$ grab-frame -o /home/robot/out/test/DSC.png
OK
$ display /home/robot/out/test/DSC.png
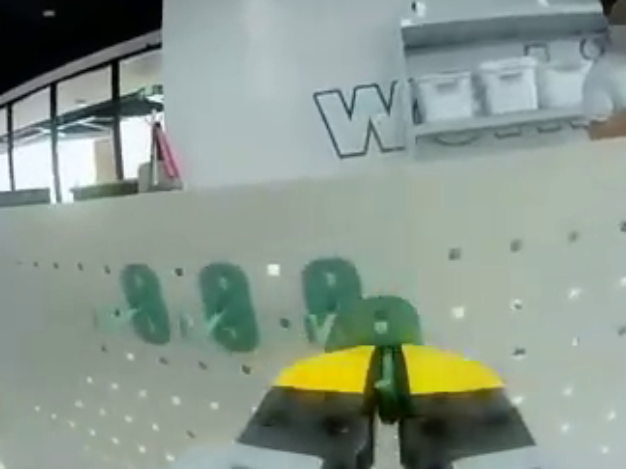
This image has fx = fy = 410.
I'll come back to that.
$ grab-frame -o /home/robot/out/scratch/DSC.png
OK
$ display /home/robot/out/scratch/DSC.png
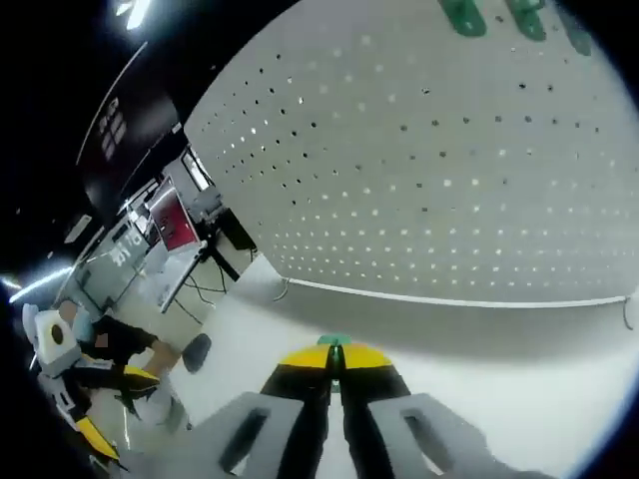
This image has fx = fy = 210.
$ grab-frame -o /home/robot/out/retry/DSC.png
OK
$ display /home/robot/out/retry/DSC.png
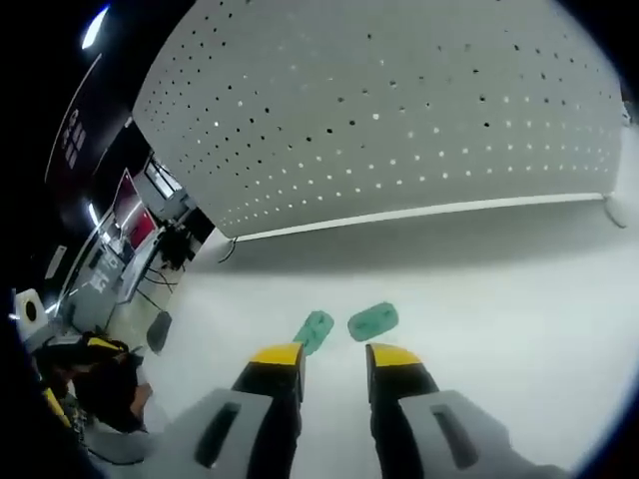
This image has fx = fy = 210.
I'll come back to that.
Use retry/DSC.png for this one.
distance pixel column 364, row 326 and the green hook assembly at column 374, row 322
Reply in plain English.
Estimated: 0.01 meters.
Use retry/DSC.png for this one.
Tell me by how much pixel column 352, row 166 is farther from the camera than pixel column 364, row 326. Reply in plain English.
About 0.04 meters.
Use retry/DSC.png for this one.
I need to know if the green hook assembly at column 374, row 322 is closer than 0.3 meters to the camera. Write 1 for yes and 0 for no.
1
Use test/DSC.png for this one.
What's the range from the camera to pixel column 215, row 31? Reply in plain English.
Its depth is about 2.54 meters.
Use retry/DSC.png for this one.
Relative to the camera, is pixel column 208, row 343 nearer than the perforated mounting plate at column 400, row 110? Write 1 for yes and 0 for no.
0
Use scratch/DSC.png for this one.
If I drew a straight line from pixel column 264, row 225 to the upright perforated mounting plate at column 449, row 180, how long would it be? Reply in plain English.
It comes to 0.28 meters.
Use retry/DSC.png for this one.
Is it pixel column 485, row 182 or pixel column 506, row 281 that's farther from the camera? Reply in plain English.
I think pixel column 485, row 182.
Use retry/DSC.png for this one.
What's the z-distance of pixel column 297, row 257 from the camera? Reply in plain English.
Its depth is about 0.29 meters.
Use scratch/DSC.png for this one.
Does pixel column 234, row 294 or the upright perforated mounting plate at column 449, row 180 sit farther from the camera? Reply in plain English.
It's pixel column 234, row 294.
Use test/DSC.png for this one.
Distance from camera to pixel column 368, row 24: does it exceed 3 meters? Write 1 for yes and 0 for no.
0
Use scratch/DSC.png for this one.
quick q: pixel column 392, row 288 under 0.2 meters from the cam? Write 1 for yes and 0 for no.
0
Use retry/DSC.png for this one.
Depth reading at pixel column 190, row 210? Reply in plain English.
About 2.27 meters.
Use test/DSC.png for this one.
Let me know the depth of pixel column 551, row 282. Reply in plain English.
I'd estimate 0.15 meters.
